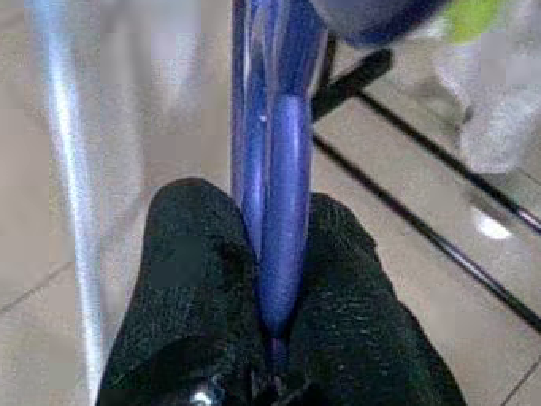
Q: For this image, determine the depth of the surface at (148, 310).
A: ~2.6 in
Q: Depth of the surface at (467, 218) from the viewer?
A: ~38.3 in
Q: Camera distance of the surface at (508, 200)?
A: ~39.4 in
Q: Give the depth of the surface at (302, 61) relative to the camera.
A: ~2.7 in
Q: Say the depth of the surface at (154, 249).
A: ~3.0 in
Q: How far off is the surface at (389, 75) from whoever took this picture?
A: ~44.6 in
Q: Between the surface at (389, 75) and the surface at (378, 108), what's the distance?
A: ~3.6 in
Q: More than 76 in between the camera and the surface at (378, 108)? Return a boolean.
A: false
